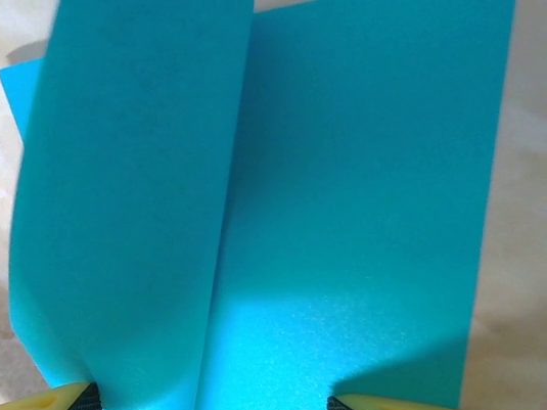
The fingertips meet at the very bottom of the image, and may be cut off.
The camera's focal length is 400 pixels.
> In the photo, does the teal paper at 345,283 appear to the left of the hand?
nope
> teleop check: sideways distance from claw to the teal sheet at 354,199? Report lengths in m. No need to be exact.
right by 0.02 meters
